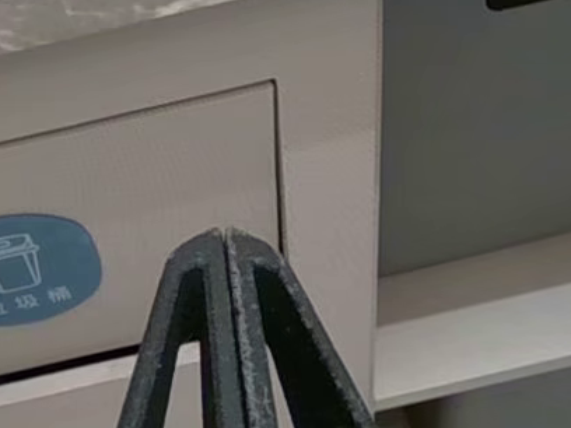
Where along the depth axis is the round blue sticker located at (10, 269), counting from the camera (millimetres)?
around 506 mm

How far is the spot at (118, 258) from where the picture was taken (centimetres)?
around 52.6 cm

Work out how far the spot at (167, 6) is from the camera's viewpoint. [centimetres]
around 37.4 cm

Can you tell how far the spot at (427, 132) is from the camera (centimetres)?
around 67.8 cm

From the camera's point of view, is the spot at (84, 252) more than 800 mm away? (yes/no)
no

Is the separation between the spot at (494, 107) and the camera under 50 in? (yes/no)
yes

